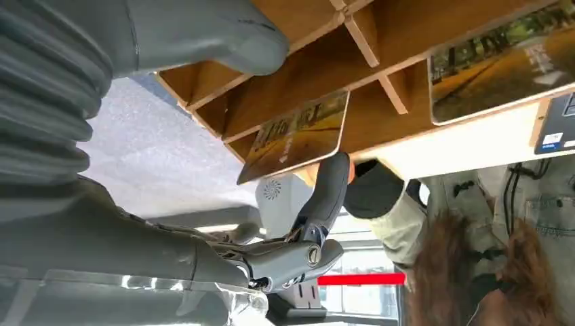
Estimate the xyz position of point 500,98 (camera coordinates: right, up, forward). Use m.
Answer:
(0.055, 0.017, 0.075)

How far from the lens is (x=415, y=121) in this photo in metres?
0.12

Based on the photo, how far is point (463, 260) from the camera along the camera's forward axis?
62.9 centimetres

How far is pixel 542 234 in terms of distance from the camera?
55.9 centimetres

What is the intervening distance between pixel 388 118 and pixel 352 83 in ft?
0.09

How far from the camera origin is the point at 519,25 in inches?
3.48

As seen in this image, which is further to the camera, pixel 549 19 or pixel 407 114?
pixel 407 114

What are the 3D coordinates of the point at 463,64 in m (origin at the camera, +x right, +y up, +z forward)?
(0.056, 0.032, 0.092)

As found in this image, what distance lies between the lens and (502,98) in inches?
2.95

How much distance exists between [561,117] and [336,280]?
4.114ft

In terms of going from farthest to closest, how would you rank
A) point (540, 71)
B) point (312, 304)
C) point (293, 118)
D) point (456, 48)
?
point (312, 304)
point (293, 118)
point (456, 48)
point (540, 71)

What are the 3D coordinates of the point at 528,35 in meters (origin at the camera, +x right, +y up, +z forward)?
(0.069, 0.037, 0.084)

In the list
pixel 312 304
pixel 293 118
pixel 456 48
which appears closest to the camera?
pixel 456 48

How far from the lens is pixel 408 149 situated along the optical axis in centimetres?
43.8

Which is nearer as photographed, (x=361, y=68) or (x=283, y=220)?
(x=361, y=68)

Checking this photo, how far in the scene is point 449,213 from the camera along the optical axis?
68.5 centimetres

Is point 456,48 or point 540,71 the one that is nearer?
point 540,71

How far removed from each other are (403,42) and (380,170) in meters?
0.41

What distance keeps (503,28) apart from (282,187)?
4.115 ft

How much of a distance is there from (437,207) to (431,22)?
692 millimetres

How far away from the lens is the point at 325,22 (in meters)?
0.11

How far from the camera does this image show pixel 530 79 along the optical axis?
0.241 ft

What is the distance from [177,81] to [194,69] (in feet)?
0.05
